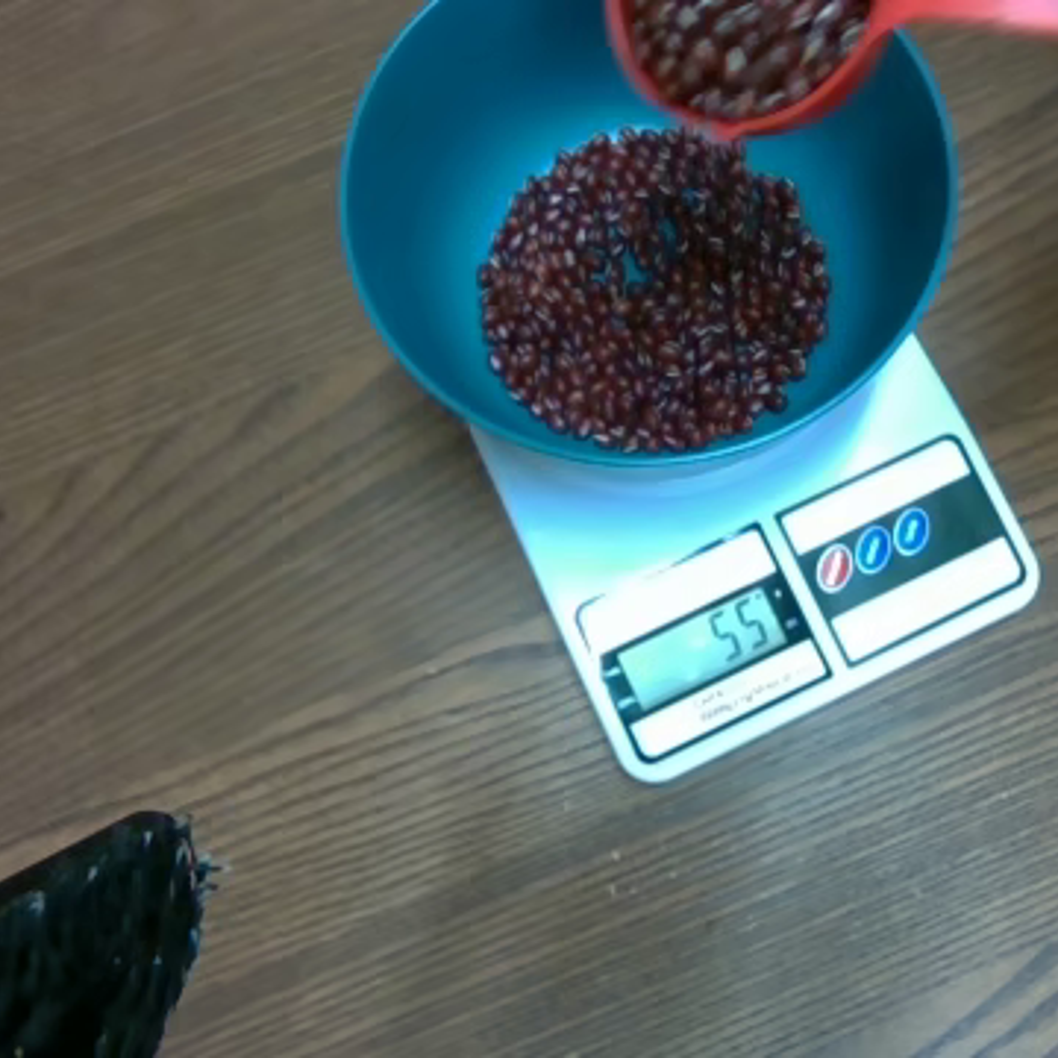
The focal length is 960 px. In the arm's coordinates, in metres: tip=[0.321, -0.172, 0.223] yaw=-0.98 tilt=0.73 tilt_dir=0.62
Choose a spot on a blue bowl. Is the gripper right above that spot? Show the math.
Blue bowl: pixel (498, 86)
Spot straight below the gripper: (674, 820)
Offset right in the picture ≈ -0.057 m
Offset up in the picture ≈ 0.226 m
Picture right, in the arm's axes = (cos(yaw), sin(yaw)) = (cos(-0.98), sin(-0.98)) = (0.557, -0.830)
Picture up, in the arm's axes = (-sin(yaw), cos(yaw)) = (0.830, 0.557)
Move = offset right × picture right + offset up × picture up = -0.057 × (0.557, -0.830) + 0.226 × (0.830, 0.557) = (0.156, 0.173) m
Target = tip + move = (0.321, -0.172) + (0.156, 0.173) = (0.477, 0.001) m
Length of the move = √(0.156² + 0.173²) = 0.233 m
Lined up (within 0.02 m)? 0.233 ≥ 0.02, so no
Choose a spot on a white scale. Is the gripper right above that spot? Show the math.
White scale: pixel (765, 574)
Spot straight below the gripper: (674, 820)
Offset right in the picture ≈ 0.029 m
Offset up in the picture ≈ 0.078 m
Picture right, in the arm's axes = (cos(yaw), sin(yaw)) = (cos(-0.98), sin(-0.98)) = (0.557, -0.830)
Picture up, in the arm's axes = (-sin(yaw), cos(yaw)) = (0.830, 0.557)
Move = offset right × picture right + offset up × picture up = 0.029 × (0.557, -0.830) + 0.078 × (0.830, 0.557) = (0.081, 0.019) m
Target = tip + move = (0.321, -0.172) + (0.081, 0.019) = (0.402, -0.153) m
Length of the move = √(0.081² + 0.019²) = 0.083 m
Lined up (within 0.02 m)? 0.083 ≥ 0.02, so no
